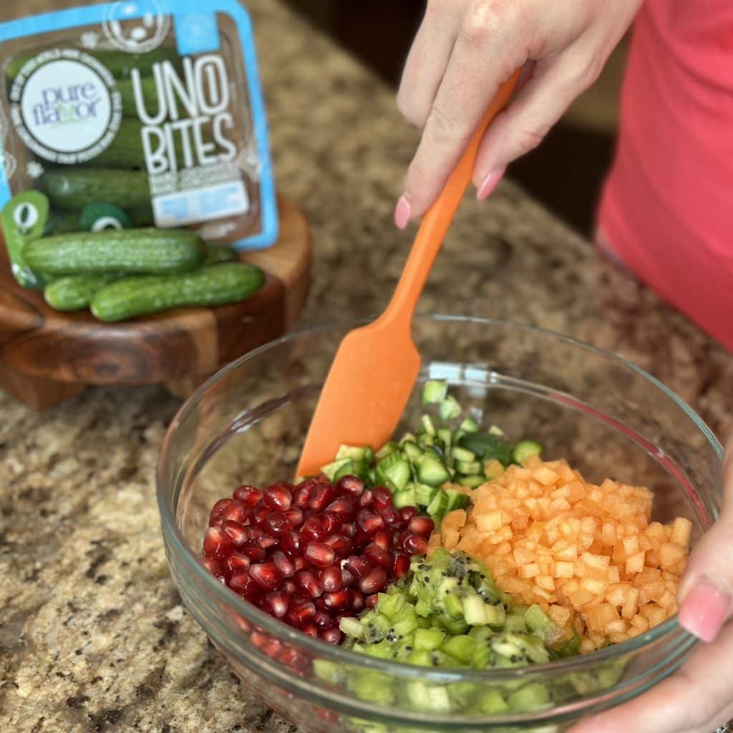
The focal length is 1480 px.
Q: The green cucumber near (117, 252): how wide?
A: 1.9 centimetres
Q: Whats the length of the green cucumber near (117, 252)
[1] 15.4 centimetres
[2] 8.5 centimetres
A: [2] 8.5 centimetres
